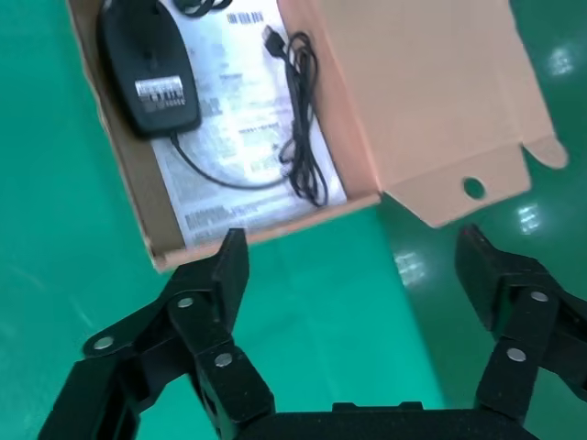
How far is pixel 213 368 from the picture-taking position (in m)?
0.085

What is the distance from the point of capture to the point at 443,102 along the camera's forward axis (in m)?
0.356

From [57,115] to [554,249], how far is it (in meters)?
0.518

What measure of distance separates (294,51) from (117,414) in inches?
13.33

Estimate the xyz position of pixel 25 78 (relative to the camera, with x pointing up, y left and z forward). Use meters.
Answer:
(0.097, 0.183, 0.290)

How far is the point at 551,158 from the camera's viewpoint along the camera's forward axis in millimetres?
398

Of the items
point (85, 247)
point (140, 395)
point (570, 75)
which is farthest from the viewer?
point (570, 75)

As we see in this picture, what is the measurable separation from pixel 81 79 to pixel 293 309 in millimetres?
236

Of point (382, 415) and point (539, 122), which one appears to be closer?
point (382, 415)

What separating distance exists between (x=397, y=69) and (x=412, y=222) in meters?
0.146

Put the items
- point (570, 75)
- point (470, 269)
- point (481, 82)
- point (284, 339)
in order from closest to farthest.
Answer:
point (470, 269)
point (284, 339)
point (481, 82)
point (570, 75)

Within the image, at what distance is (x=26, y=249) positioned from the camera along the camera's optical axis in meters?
0.272

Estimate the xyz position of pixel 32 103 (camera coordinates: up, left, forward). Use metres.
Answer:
(0.080, 0.178, 0.289)

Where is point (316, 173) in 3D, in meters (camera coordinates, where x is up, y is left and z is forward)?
(0.041, -0.022, 0.356)

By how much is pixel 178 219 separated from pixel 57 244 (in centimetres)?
7.8

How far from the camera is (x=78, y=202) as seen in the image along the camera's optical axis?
288 mm

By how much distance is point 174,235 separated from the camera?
0.995 ft

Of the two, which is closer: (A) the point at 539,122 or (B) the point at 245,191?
(B) the point at 245,191

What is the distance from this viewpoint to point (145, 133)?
11.65 inches

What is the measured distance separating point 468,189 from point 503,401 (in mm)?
319

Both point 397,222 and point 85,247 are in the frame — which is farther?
point 397,222

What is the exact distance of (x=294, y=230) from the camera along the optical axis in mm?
323

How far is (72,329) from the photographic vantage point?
27.3 cm
